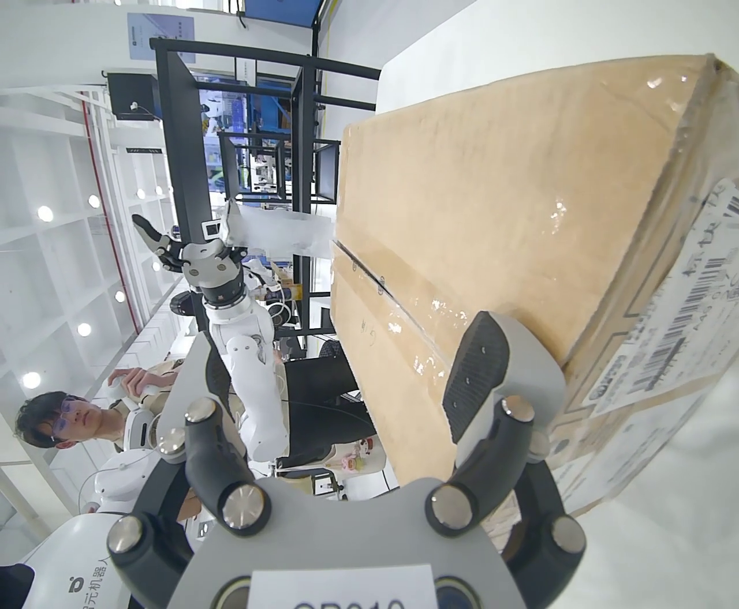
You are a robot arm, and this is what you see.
From the camera's viewpoint, the closer of point (518,364) and point (489,266) is point (518,364).
Measured from the camera, point (637,195) is 0.07 m away.
The distance from the camera to point (390,308) is 0.21 m.
